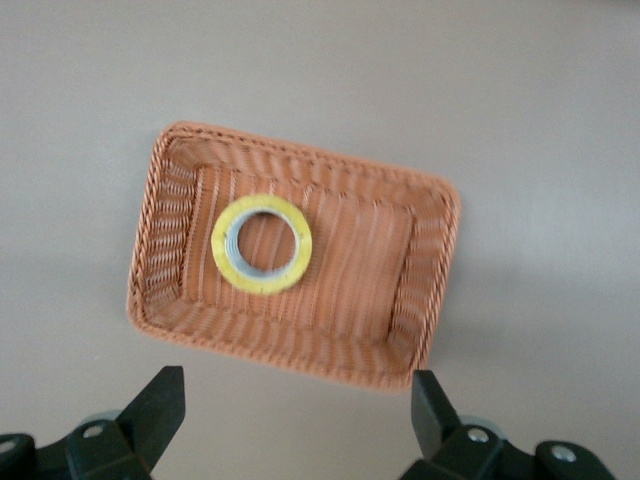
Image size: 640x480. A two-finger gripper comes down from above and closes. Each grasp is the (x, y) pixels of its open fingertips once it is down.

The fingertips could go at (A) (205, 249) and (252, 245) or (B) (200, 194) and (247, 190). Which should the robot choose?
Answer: A

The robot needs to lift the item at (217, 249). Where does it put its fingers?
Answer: [[246, 190], [259, 224]]

